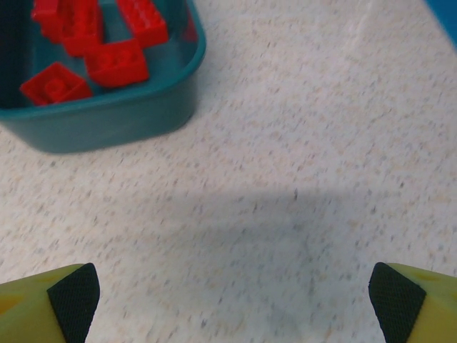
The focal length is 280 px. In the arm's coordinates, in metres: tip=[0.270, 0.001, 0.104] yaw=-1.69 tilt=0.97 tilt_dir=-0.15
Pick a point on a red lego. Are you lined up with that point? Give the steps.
Red lego: pixel (56, 85)
Where the gripper would land if lowered straight down: (227, 303)
Error right in the picture ≈ -0.126 m
Error up in the picture ≈ 0.140 m
Picture right, in the arm's axes = (cos(yaw), sin(yaw)) = (cos(-1.69), sin(-1.69)) = (-0.119, -0.993)
Picture up, in the arm's axes = (-sin(yaw), cos(yaw)) = (0.993, -0.119)
Move = error right × picture right + error up × picture up = -0.126 × (-0.119, -0.993) + 0.140 × (0.993, -0.119) = (0.154, 0.108) m
Goal = tip + move = (0.270, 0.001) + (0.154, 0.108) = (0.424, 0.109) m
Distance to move = √(0.154² + 0.108²) = 0.188 m
Lined up (within 0.02 m)? 0.188 ≥ 0.02, so no
